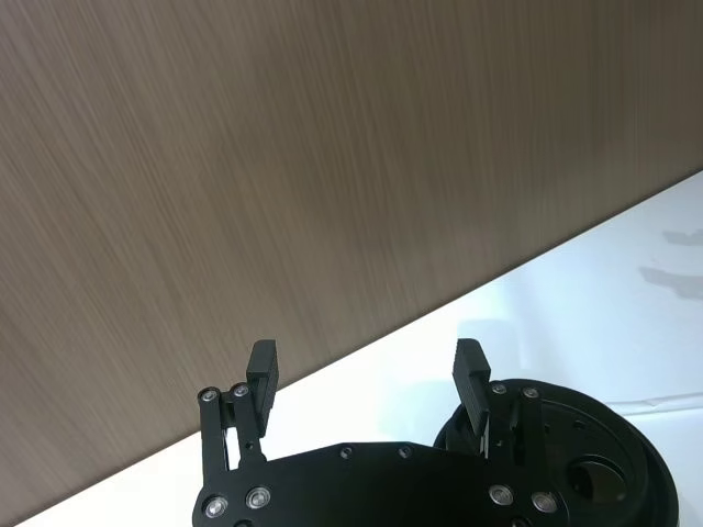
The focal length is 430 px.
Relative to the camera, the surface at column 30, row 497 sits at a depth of 34.5cm.
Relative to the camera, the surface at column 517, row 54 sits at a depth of 41.6cm.
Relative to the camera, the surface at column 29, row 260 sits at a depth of 29.8cm.
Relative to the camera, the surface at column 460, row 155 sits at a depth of 42.3cm.
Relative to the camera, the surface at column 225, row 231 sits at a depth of 34.9cm.
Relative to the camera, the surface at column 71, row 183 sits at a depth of 29.5cm.
